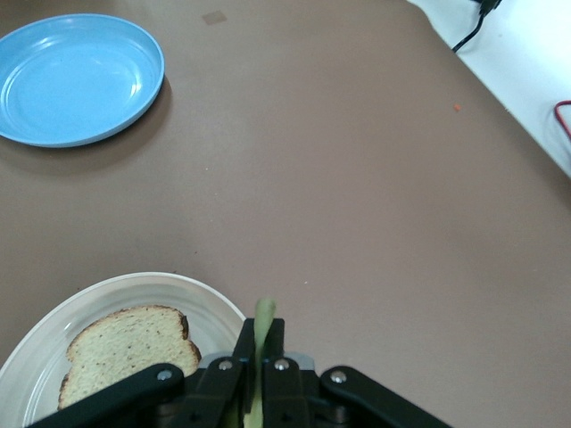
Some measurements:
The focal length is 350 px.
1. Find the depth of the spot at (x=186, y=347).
Its depth is about 0.268 m.
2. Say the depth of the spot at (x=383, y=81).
0.441 m or so.
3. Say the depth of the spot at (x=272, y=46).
I'd estimate 0.456 m.
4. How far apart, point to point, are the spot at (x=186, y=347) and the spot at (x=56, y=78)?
0.352 m
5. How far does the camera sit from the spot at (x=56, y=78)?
Depth: 0.400 m.
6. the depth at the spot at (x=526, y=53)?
Depth: 0.493 m.
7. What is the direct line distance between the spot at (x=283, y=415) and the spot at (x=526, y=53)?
That's roughly 0.605 m.
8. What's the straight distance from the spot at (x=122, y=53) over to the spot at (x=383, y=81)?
Approximately 0.328 m.
